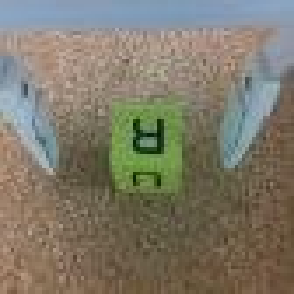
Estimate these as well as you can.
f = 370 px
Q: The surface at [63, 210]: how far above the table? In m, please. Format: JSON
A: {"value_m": 0.000}
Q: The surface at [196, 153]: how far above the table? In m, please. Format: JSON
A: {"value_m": 0.000}
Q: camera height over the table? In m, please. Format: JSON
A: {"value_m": 0.197}
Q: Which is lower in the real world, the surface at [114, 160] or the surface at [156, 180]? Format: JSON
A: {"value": "surface at [156, 180]"}
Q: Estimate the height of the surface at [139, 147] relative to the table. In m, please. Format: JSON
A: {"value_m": 0.042}
